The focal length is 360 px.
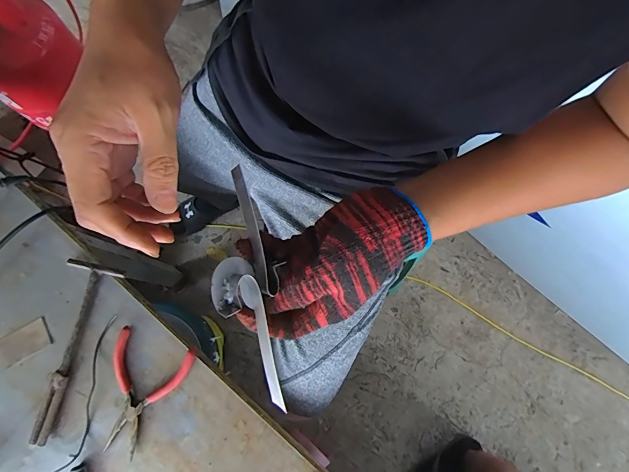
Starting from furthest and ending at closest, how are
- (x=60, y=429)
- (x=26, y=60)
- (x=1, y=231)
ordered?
(x=26, y=60)
(x=1, y=231)
(x=60, y=429)

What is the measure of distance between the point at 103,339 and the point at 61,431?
0.116 m

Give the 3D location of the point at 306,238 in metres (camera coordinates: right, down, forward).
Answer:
(-0.007, 0.002, 0.310)

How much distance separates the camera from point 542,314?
1245 millimetres

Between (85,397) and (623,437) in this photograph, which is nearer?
(85,397)

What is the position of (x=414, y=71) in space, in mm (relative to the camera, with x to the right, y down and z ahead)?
(77, -128, 275)

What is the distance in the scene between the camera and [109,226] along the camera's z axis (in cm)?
22.3

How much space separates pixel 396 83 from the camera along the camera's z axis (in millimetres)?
298

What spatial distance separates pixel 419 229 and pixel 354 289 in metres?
0.067

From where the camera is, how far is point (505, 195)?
11.12 inches

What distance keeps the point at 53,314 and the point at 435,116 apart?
0.522 meters

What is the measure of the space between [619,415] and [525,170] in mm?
1402

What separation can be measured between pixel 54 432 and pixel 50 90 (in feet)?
3.334

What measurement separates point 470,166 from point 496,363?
112.4 centimetres

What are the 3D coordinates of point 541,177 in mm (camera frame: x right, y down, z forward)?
(183, -47, 287)

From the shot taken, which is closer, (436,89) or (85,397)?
(436,89)

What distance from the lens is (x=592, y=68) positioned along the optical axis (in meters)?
0.206

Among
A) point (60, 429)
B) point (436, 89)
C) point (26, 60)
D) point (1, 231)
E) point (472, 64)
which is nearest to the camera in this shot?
point (472, 64)

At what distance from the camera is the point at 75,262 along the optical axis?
0.482 meters

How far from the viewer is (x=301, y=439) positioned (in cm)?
114.5

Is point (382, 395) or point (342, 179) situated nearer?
point (342, 179)

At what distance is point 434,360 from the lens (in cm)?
119.9

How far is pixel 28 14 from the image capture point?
3.327 ft
